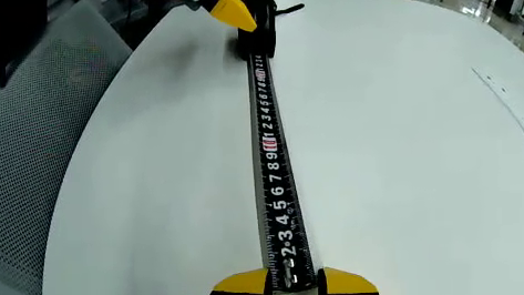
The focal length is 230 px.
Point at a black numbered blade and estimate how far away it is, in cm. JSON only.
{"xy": [285, 243], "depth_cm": 12.3}
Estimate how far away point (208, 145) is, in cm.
18.4
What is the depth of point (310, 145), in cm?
18.6
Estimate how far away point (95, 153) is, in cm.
17.6
